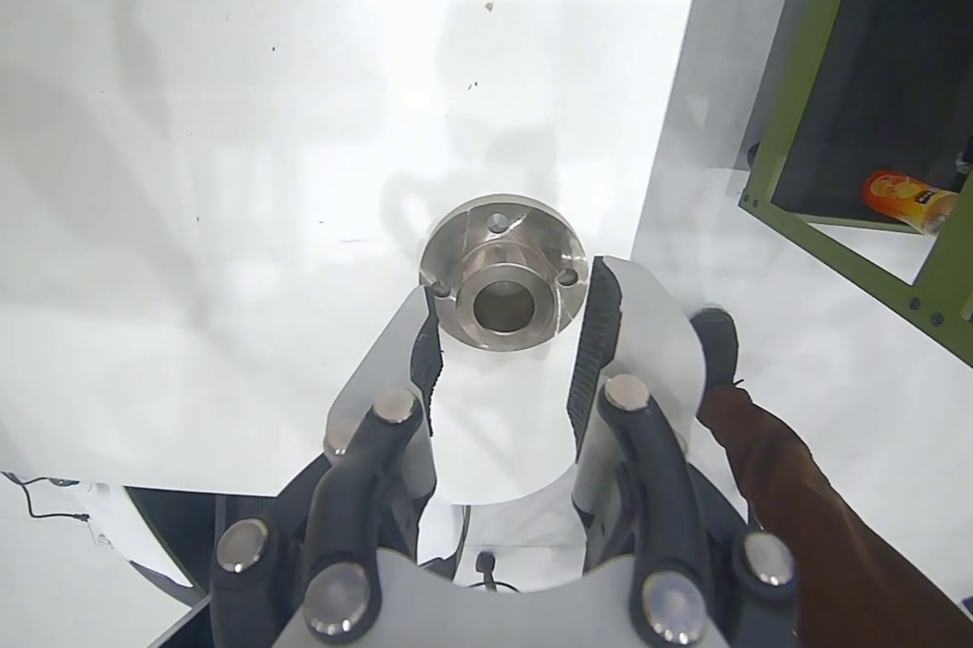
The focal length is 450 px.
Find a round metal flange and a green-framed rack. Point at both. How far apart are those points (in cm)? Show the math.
Round metal flange: pixel (500, 274), depth ~ 13.1 cm
Green-framed rack: pixel (875, 66), depth ~ 56.1 cm
Difference across the image ~ 57.1 cm
Depth difference = 56.1 - 13.1 = 43.0 cm
Total distance = sqrt(difference across the image**2 + depth difference**2) = sqrt(57.1**2 + 43.0**2) = 71.5 cm
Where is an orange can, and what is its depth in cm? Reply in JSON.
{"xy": [906, 199], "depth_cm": 58.7}
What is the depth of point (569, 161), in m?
0.13
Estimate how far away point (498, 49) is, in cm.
11.9
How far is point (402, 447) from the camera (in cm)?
8.0
